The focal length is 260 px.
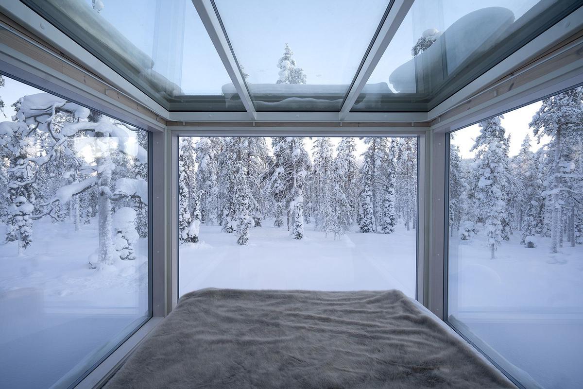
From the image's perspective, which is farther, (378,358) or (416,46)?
(416,46)

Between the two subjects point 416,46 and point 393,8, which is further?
point 416,46

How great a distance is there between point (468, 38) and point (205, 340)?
2531 millimetres

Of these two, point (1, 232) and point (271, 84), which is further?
point (271, 84)

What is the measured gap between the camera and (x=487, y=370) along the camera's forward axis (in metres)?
1.34

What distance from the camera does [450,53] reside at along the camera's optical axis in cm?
186

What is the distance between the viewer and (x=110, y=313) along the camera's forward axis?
2492 millimetres

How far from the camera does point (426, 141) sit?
308 cm

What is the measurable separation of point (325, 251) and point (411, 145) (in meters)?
1.83

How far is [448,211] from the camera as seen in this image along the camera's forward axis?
2.96 m

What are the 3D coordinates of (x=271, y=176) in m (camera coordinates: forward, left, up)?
(3.69, 0.29, 0.26)

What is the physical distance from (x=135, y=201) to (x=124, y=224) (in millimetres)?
307

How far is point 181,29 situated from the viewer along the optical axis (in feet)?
5.53

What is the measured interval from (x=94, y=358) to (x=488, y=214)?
377cm

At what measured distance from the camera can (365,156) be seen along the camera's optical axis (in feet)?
11.6

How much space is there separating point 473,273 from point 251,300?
7.20 ft

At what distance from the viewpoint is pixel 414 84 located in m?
2.37

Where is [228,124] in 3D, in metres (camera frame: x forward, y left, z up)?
(3.13, 0.77, 0.85)

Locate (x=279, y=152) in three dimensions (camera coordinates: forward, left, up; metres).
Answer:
(3.64, 0.17, 0.60)

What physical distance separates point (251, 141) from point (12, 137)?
7.90ft

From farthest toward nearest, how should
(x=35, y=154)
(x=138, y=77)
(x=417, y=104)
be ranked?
(x=417, y=104), (x=138, y=77), (x=35, y=154)

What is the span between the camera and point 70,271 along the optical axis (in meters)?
2.04

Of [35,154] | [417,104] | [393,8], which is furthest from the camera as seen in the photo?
[417,104]
